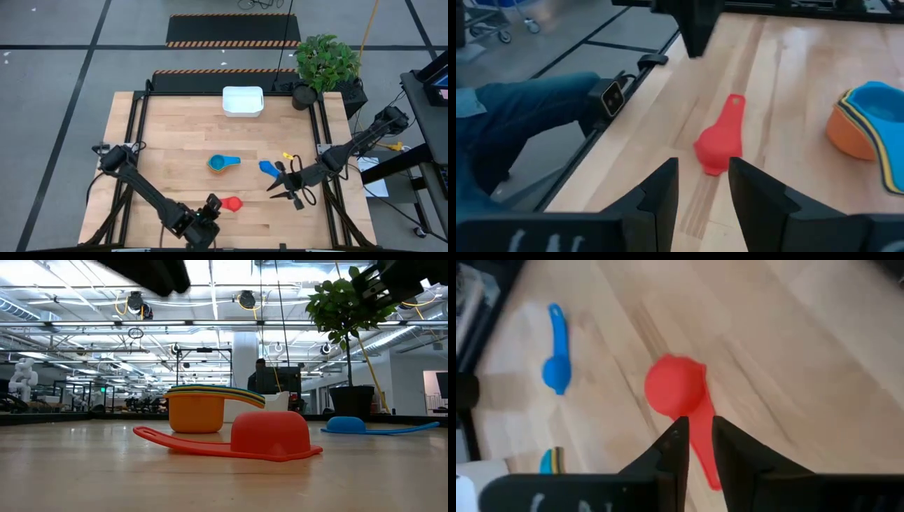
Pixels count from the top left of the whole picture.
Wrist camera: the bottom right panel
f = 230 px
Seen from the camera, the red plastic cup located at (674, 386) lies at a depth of 0.199 m.
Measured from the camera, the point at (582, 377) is 0.320 m away.
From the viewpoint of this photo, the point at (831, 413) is 0.159 m away.
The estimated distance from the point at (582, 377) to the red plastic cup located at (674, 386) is 0.182 m.
